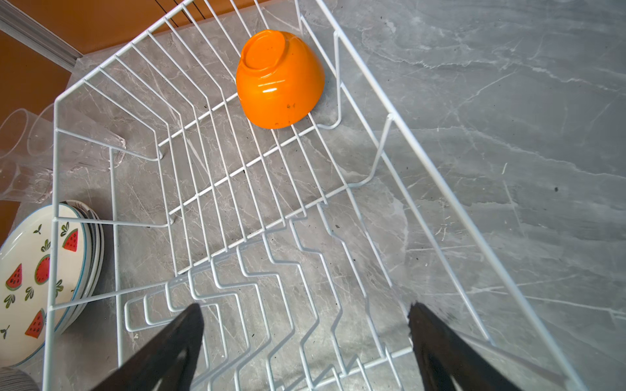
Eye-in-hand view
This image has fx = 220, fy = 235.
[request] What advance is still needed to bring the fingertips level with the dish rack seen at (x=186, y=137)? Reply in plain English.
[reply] It's 29.5 cm.
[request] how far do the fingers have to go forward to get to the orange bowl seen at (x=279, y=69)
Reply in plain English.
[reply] About 20.4 cm.
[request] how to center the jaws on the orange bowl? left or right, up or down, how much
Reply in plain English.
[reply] 2.5 cm left and 8.9 cm up should do it.
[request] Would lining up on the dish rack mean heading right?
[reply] no
